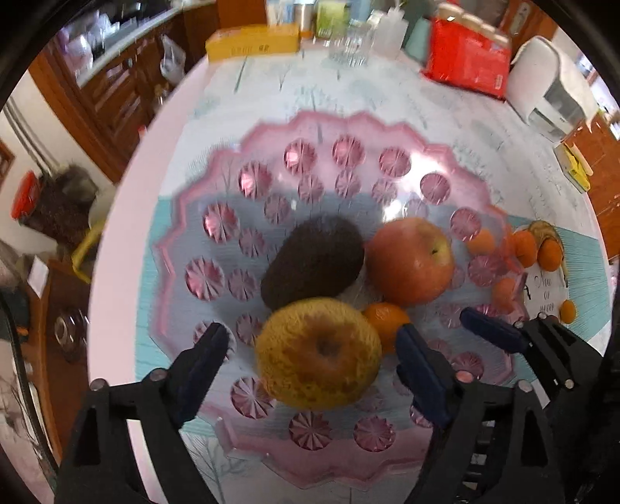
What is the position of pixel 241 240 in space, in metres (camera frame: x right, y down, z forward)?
(-0.051, -0.017, 0.176)

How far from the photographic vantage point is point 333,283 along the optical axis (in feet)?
0.50

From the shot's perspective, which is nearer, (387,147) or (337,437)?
(337,437)

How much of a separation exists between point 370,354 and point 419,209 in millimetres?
146

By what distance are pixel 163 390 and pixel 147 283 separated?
16.6 centimetres

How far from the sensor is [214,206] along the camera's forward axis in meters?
0.16

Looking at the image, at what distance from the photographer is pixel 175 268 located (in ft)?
0.45

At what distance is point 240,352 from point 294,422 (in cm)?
5.9

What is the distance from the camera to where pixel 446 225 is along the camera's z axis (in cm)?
18.8

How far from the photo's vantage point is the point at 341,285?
158 millimetres

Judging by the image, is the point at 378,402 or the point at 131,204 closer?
the point at 378,402

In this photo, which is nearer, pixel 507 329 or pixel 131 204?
pixel 507 329

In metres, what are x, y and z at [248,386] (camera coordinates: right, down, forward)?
(-0.038, 0.078, 0.134)

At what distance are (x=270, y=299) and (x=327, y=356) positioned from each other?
62 millimetres

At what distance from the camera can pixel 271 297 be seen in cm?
15.7

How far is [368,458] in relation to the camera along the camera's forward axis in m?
0.11

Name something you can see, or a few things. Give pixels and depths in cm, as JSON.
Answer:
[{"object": "yellow-brown speckled pear", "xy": [318, 353], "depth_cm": 11.1}]

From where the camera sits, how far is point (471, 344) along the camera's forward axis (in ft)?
0.49
